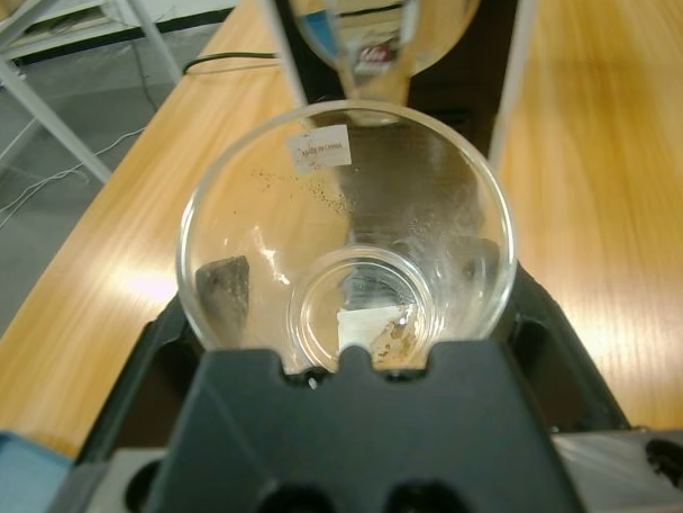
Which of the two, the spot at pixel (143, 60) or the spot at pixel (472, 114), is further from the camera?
the spot at pixel (143, 60)
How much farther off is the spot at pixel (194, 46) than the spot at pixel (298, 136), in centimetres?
241.1 centimetres
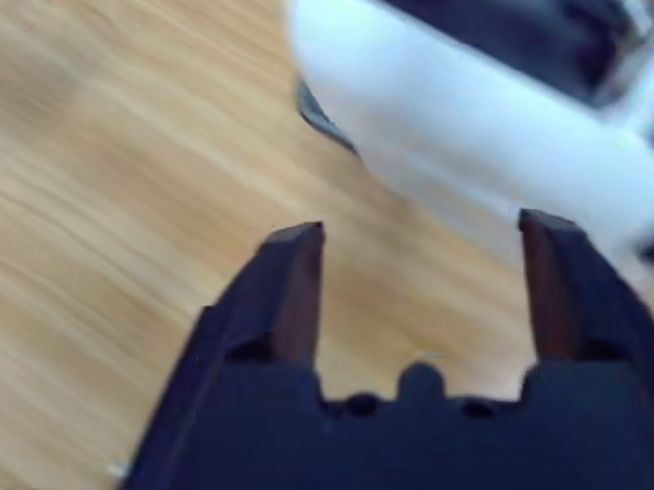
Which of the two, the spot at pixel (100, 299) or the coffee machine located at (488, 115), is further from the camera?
the spot at pixel (100, 299)
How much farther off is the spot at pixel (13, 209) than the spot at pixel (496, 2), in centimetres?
29.8 centimetres
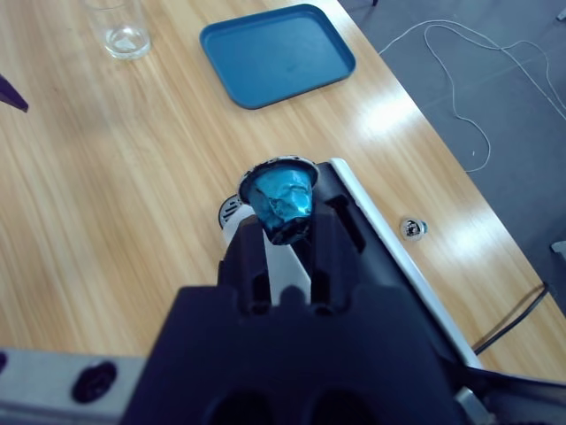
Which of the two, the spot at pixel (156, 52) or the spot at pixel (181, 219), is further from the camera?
the spot at pixel (156, 52)
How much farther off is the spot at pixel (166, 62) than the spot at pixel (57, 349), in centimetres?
12.4 centimetres
